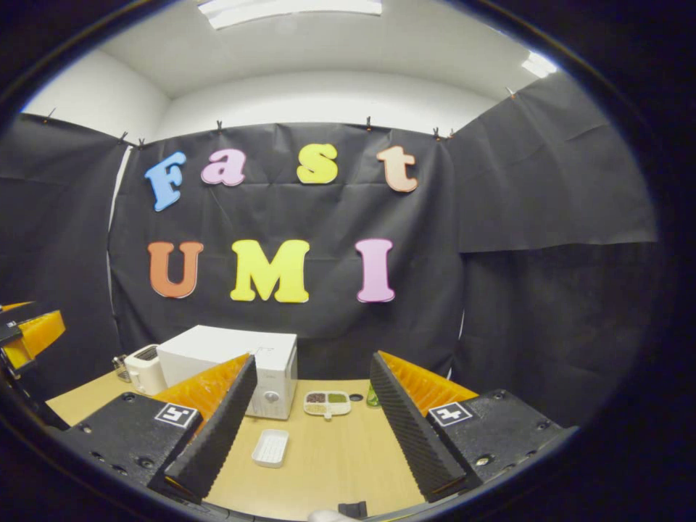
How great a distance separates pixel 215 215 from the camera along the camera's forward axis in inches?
36.89

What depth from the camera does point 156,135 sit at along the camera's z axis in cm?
92.4

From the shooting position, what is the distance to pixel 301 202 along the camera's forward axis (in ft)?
3.27

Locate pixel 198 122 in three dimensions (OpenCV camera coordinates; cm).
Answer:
(-87.8, -101.4, 98.4)

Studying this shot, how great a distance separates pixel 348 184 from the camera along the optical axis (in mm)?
1023

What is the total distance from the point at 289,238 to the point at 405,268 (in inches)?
21.27

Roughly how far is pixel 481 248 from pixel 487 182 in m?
0.33

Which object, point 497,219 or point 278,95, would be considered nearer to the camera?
point 497,219

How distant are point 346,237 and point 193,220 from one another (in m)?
0.73

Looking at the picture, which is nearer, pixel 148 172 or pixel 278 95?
pixel 148 172

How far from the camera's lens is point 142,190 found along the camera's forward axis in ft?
2.58

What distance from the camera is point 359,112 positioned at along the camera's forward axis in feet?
3.52

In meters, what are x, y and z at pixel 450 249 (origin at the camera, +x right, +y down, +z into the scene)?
(0.495, -0.066, 1.038)

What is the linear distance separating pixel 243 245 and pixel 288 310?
39.2 cm

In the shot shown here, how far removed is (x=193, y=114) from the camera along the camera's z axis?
98.9cm

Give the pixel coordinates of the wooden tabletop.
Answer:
(332,464)

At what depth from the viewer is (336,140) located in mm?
1015

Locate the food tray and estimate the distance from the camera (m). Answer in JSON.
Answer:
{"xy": [326, 402], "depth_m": 0.678}

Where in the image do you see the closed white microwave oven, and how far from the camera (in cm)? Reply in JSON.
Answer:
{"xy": [277, 378], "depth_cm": 51.5}
